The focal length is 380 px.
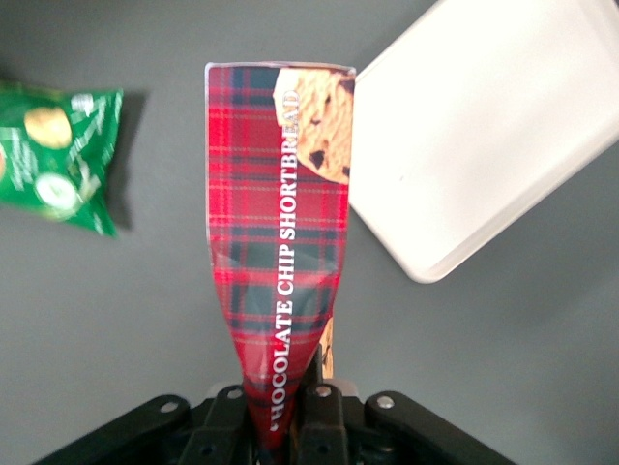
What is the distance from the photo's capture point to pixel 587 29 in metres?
0.45

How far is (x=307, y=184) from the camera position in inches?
4.10

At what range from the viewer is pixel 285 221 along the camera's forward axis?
0.346ft

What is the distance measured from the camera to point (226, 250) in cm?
10.6

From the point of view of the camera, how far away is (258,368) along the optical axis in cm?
10.9

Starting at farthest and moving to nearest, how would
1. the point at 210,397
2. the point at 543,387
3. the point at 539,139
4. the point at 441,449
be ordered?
the point at 543,387
the point at 539,139
the point at 210,397
the point at 441,449

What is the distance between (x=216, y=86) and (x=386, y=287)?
434 millimetres

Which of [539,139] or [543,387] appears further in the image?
[543,387]

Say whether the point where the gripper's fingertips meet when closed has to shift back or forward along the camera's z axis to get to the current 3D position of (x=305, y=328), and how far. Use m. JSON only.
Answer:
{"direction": "back", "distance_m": 0.055}

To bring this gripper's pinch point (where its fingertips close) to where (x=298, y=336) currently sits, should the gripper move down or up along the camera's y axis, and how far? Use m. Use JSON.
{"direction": "up", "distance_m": 0.024}

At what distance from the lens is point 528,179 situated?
0.48 m

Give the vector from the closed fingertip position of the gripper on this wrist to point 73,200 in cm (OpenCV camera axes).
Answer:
(-24.7, -9.3, 24.0)

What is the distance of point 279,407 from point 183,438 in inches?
1.09

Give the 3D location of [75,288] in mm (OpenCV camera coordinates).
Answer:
(-303, 65, 478)

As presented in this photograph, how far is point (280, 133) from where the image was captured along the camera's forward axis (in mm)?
102

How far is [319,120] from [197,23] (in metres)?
0.40

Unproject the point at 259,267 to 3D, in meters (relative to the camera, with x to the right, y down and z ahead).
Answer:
(-0.015, 0.009, 0.107)

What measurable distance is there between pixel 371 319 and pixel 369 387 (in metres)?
0.10

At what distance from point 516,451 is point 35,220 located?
0.75m

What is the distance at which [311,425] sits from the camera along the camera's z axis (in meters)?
0.09

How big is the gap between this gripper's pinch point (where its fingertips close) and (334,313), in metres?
0.35

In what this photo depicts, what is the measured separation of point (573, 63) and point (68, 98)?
59.5 cm

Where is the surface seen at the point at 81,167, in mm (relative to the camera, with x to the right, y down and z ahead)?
(-248, -76, 400)

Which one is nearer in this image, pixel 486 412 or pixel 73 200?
pixel 73 200

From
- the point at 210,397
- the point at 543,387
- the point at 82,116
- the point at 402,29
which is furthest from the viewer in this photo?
the point at 543,387

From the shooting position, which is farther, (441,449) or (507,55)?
(507,55)

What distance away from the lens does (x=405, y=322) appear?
515mm
